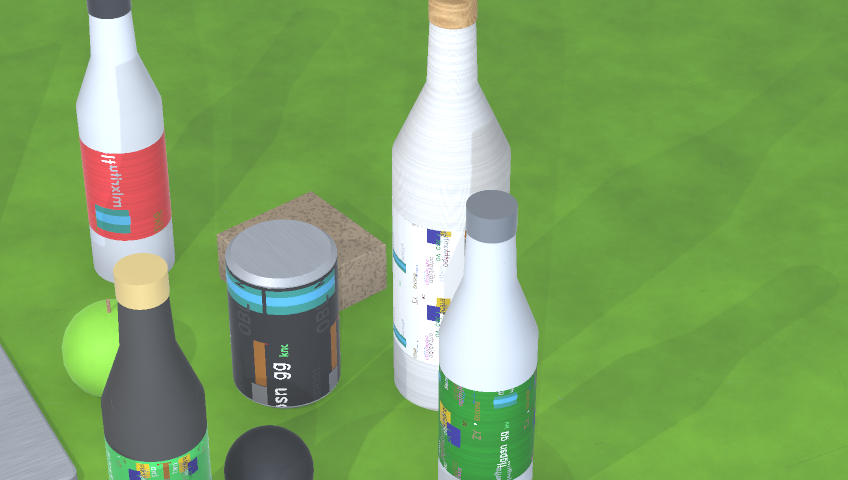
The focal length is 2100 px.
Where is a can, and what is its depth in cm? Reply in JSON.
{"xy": [283, 313], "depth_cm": 136.7}
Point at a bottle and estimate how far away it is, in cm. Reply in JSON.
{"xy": [152, 385], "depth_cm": 118.5}
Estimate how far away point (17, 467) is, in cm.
135.4
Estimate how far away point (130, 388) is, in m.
1.187
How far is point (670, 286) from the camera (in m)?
1.531
